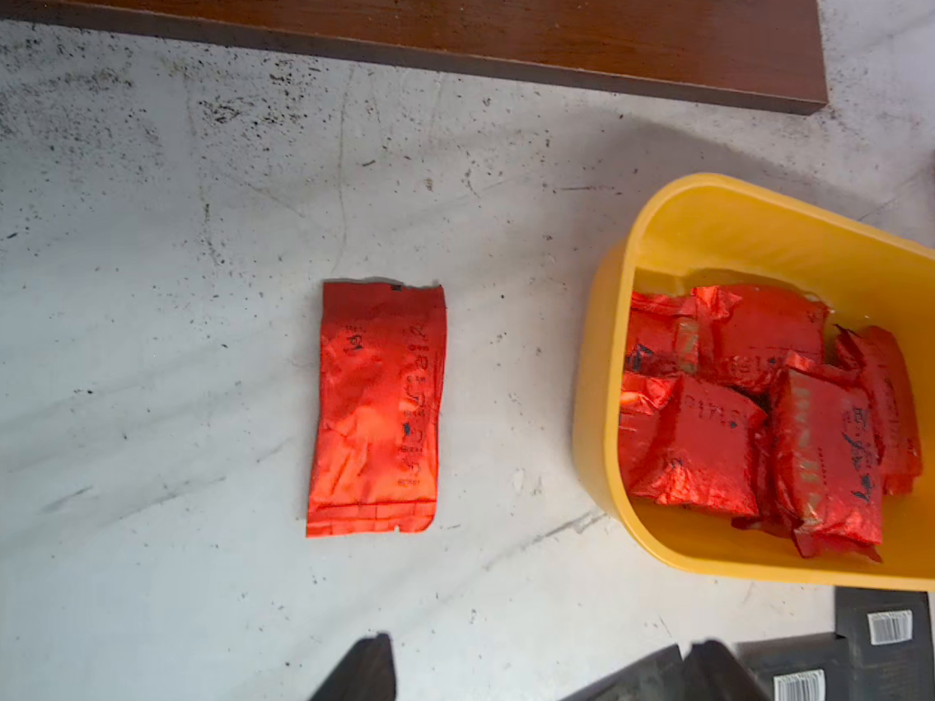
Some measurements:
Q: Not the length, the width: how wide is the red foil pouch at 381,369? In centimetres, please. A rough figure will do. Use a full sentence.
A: The red foil pouch at 381,369 measures 5cm across.
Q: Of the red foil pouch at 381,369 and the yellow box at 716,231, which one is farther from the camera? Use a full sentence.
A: Of the two, the yellow box at 716,231 and the red foil pouch at 381,369, the farther is the yellow box.
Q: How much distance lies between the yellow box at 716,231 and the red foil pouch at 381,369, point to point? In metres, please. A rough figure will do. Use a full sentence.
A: The real-world distance between the yellow box at 716,231 and the red foil pouch at 381,369 is approximately 0.18m.
